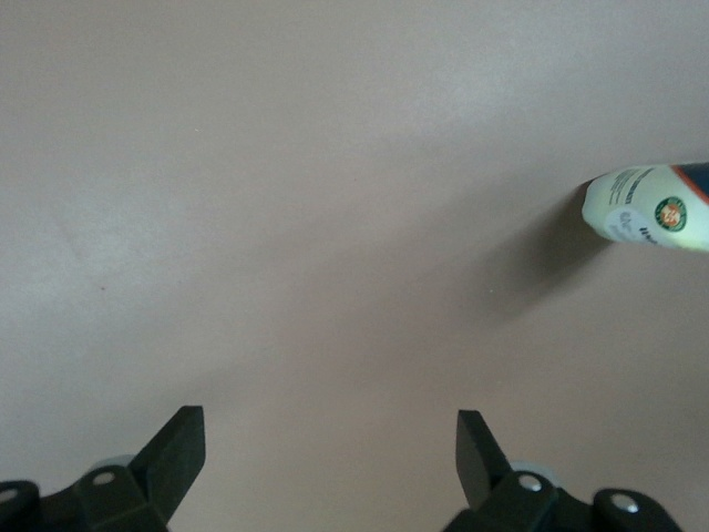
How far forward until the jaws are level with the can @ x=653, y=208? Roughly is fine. Along where the gripper points, the separation between its tips and the can @ x=653, y=208 is 20 centimeters.
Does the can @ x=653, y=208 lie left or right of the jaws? To line up with the can @ x=653, y=208, the gripper must shift right.
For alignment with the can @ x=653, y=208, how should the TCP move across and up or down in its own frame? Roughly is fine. To center the can @ x=653, y=208 on the tool axis, the gripper moves 26 centimeters right and 10 centimeters up.
